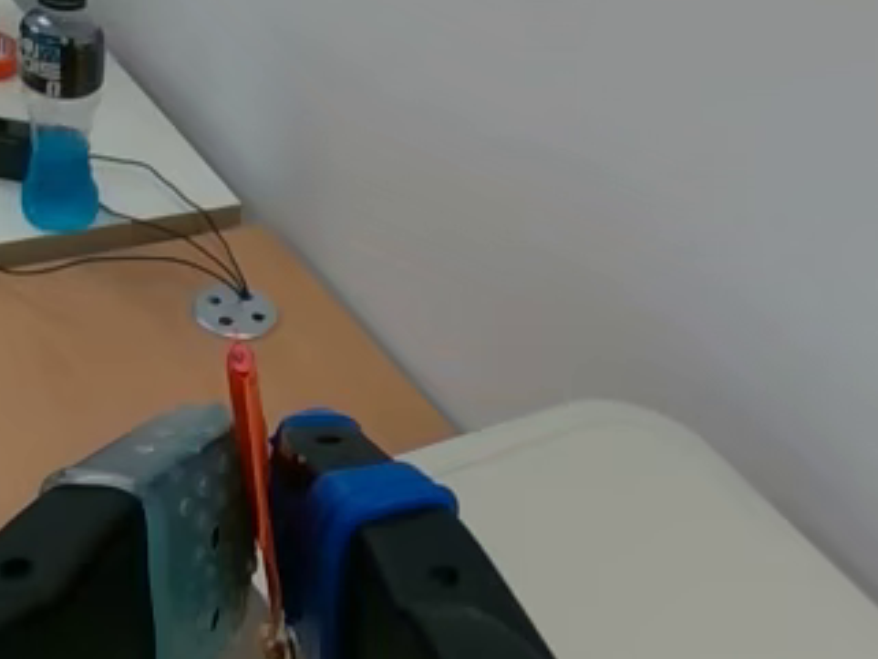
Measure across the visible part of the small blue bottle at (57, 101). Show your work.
Actual size ≈ 5.7 cm
Endpoints: (28, 101), (97, 101)
Size in the image = 97 − 28 = 69 px
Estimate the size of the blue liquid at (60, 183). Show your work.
Actual size ≈ 9.0 cm
Endpoints: (60, 129), (60, 231)
Size in the image = 231 − 129 = 102 px
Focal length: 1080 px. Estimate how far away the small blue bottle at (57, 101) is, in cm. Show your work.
Depth = focal length × actual size ÷ size in the image = 1080 × 5.7 ÷ 69 = 89.2 cm
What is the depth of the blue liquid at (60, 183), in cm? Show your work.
Depth = focal length × actual size ÷ size in the image = 1080 × 9.0 ÷ 102 = 95.3 cm
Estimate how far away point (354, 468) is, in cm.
11.1
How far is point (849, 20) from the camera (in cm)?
53.6
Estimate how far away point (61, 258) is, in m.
0.96
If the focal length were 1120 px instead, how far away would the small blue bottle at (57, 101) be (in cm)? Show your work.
Depth = focal length × actual size ÷ size in the image = 1120 × 5.7 ÷ 69 = 92.5 cm
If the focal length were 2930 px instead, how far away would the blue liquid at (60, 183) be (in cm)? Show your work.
Depth = focal length × actual size ÷ size in the image = 2930 × 9.0 ÷ 102 = 258.5 cm
